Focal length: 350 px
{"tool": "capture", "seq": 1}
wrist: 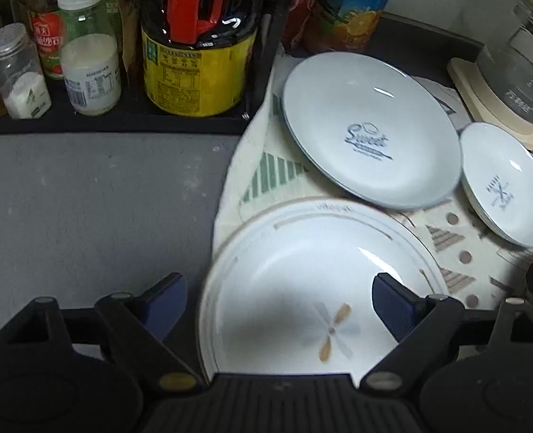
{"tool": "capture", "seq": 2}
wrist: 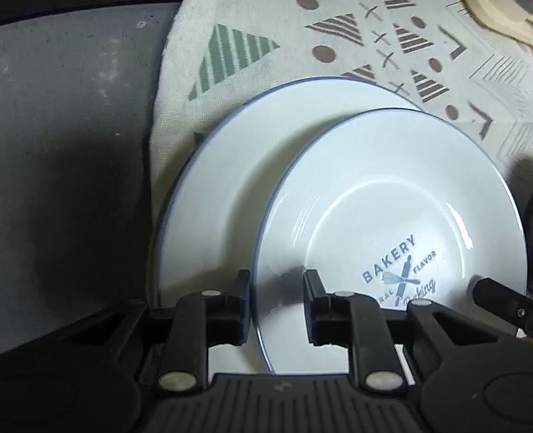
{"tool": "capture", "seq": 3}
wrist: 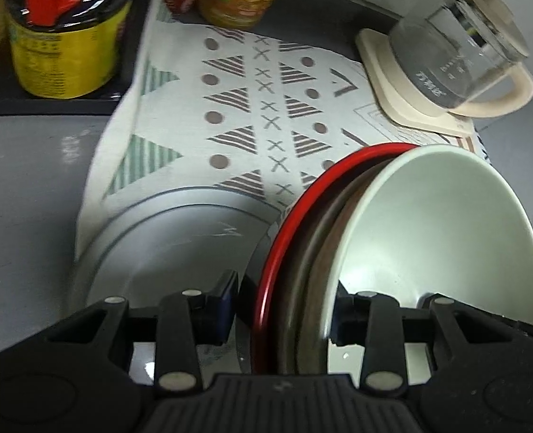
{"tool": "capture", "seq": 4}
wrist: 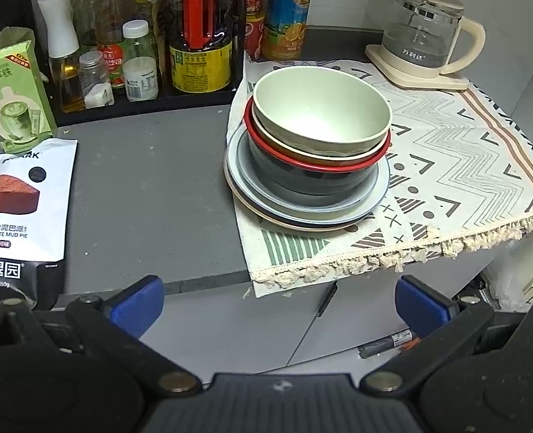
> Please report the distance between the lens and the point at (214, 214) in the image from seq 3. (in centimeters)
26.3 cm
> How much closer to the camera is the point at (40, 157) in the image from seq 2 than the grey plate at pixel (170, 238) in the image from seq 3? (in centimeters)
9.3 cm
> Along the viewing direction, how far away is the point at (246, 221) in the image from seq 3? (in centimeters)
27.2 cm
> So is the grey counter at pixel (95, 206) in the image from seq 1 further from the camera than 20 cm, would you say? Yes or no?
yes
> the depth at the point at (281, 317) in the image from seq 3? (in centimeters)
10.6 cm
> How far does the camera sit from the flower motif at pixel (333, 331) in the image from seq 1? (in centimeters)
25.7 cm
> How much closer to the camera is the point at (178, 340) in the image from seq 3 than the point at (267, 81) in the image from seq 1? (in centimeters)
19.3 cm
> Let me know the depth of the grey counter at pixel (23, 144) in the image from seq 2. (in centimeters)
15.2 cm
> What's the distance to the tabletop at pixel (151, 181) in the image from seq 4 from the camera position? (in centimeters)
44.0 cm
